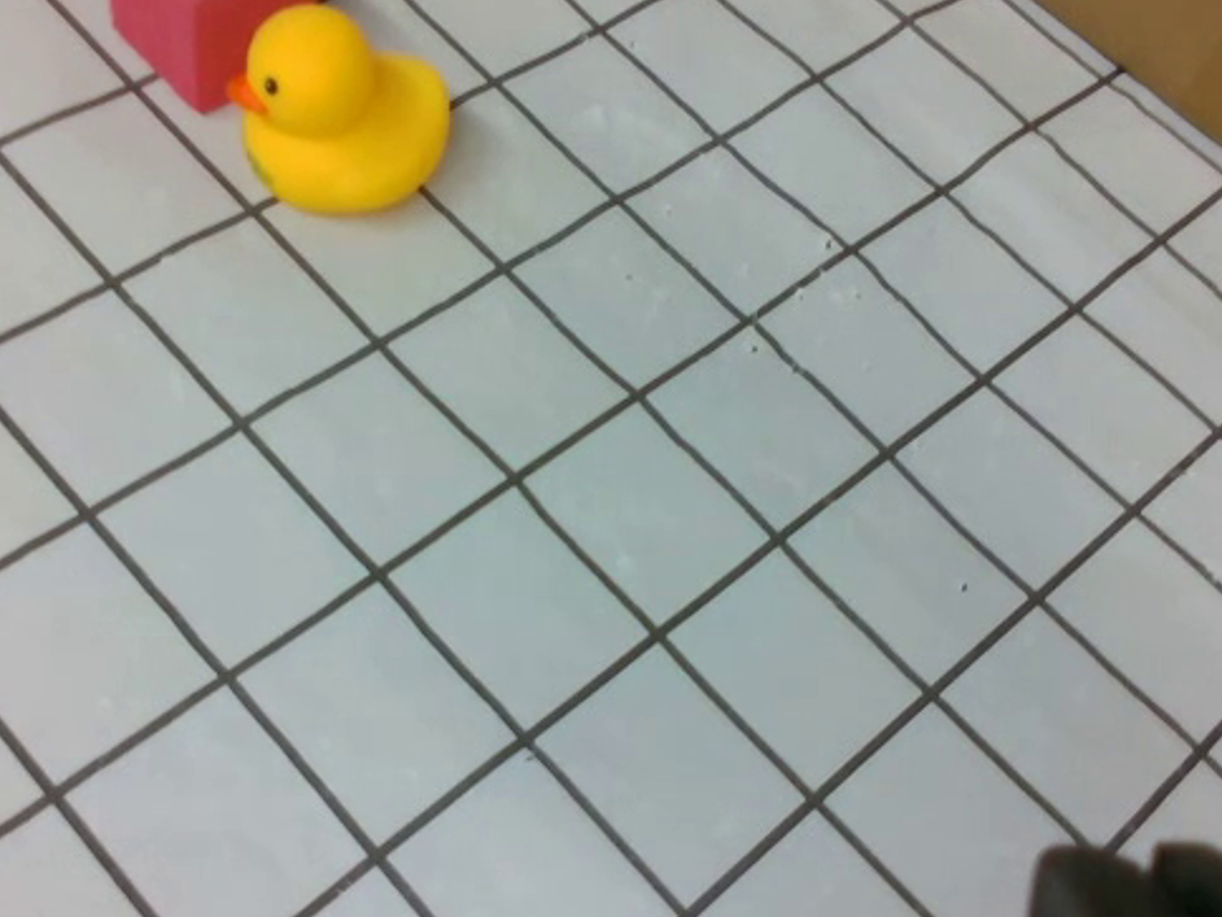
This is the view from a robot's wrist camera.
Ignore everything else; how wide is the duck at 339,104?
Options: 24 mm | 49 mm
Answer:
49 mm
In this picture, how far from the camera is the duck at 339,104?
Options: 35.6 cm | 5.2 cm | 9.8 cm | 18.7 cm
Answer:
35.6 cm
